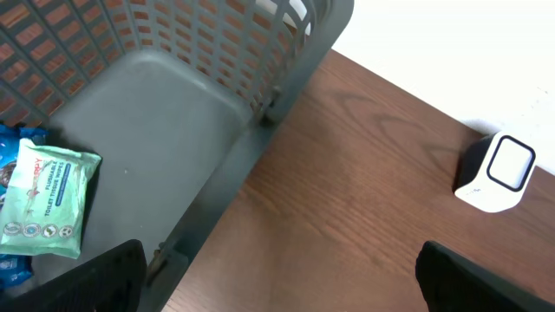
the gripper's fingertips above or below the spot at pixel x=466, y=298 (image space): above
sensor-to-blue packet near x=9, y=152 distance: 310 mm
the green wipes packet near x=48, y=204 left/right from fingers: left 255 mm
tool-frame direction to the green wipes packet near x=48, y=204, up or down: down
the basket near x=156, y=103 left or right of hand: left
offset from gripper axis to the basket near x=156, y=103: left 185 mm; down 42 mm
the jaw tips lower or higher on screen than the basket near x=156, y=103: lower
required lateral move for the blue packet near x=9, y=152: left
